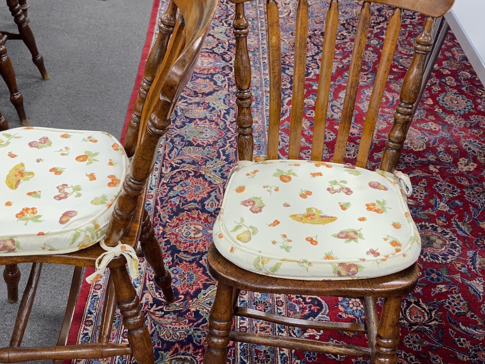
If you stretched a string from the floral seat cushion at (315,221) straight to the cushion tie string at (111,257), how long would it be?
~39 centimeters
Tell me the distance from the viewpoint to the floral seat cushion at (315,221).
~168 centimeters
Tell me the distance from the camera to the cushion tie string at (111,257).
~162 centimeters
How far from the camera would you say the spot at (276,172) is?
~179 centimeters
